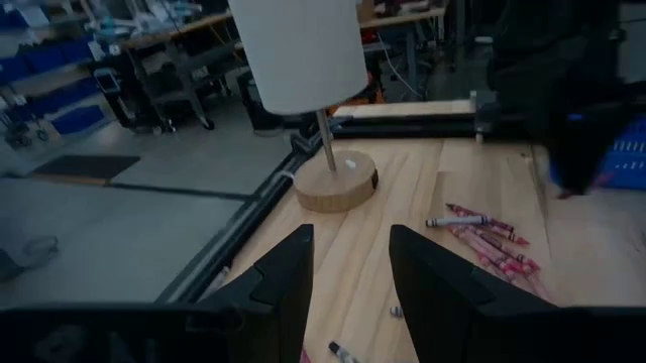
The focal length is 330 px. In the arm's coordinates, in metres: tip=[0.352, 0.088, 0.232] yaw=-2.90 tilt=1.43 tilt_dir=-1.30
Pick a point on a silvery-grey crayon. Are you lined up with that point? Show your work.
Silvery-grey crayon: pixel (471, 220)
Where the gripper would land if lowered vertically: below the picture
Gap right in the picture: about 0.139 m
Gap up in the picture: about 0.257 m
Picture right, in the arm's axes = (cos(yaw), sin(yaw)) = (cos(-2.90), sin(-2.90)) = (-0.971, -0.239)
Picture up, in the arm's axes = (-sin(yaw), cos(yaw)) = (0.239, -0.971)
Move = gap right * picture right + gap up * picture up = 0.139 * (-0.971, -0.239) + 0.257 * (0.239, -0.971) = (-0.074, -0.283) m
New position = tip + move = (0.352, 0.088) + (-0.074, -0.283) = (0.278, -0.195) m
Length of the move = sqrt((-0.074)^2 + (-0.283)^2) = 0.293 m
Lined up (within 0.02 m)? 0.293 >= 0.02, so no
